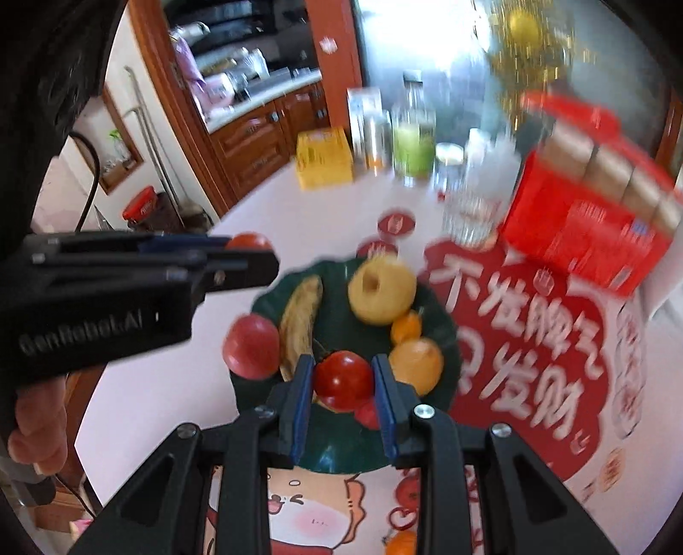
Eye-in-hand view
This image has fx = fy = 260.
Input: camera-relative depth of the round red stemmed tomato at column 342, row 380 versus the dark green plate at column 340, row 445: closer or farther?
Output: closer
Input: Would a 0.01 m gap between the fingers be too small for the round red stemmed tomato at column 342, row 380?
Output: Yes
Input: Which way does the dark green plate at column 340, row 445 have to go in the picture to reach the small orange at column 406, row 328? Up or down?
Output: up
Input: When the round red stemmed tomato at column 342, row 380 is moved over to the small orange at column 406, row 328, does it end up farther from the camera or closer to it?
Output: farther
